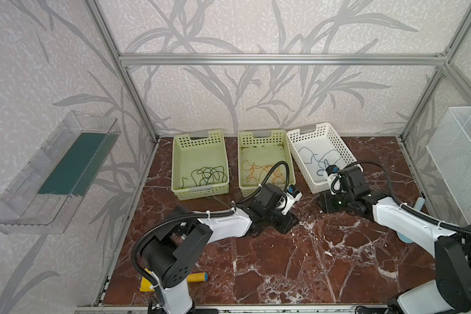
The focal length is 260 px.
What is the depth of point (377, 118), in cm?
122.1
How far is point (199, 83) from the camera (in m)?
1.063
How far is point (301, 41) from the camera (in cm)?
94.0
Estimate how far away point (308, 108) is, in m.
1.175
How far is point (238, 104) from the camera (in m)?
1.148
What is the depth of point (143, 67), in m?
1.005
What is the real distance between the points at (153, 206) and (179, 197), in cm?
10.9
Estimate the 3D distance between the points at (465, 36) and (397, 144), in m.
0.487
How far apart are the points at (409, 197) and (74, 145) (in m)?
1.162
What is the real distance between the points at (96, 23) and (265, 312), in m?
1.048
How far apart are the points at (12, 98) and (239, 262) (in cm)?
72.9
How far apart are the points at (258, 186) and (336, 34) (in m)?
0.604
